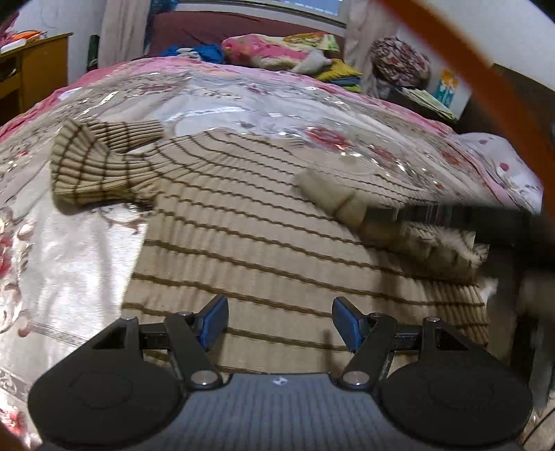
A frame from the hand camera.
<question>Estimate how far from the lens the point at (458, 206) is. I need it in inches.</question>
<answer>About 5.3 inches</answer>
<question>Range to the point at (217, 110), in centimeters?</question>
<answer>About 43.1 centimeters</answer>
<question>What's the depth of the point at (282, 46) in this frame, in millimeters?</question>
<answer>About 1404 millimeters</answer>
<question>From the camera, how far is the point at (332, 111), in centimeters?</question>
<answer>About 60.4 centimeters</answer>
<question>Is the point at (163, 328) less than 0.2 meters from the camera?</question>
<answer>Yes</answer>
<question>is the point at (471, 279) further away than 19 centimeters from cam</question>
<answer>Yes</answer>
